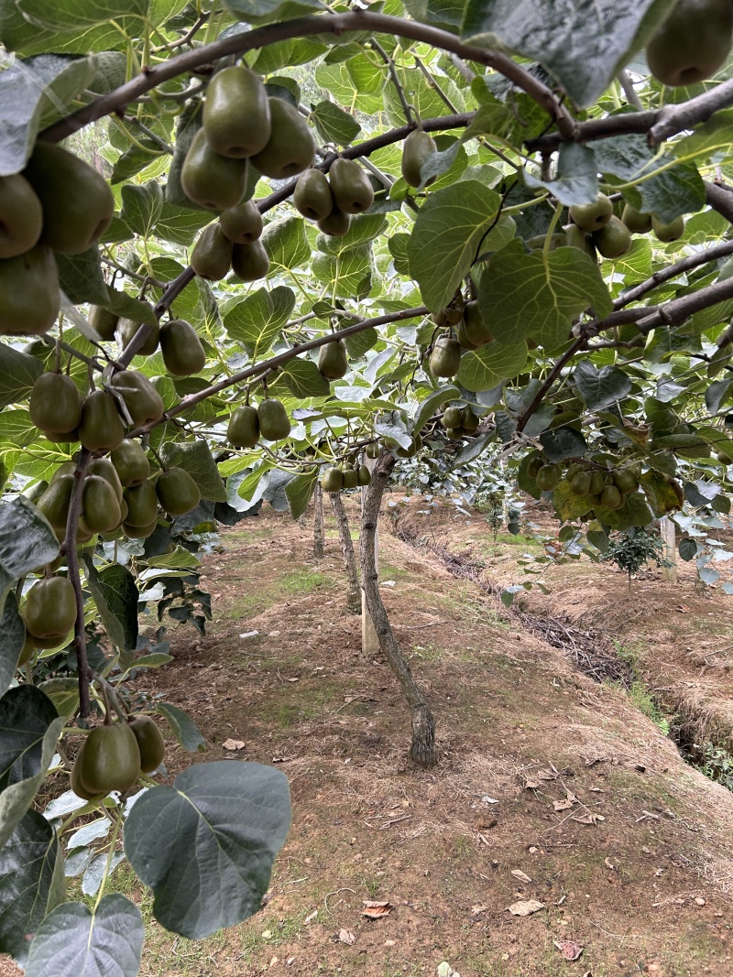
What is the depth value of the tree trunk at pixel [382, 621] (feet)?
11.2
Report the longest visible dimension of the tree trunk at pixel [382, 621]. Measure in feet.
4.2
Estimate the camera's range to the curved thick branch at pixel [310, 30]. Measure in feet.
2.4
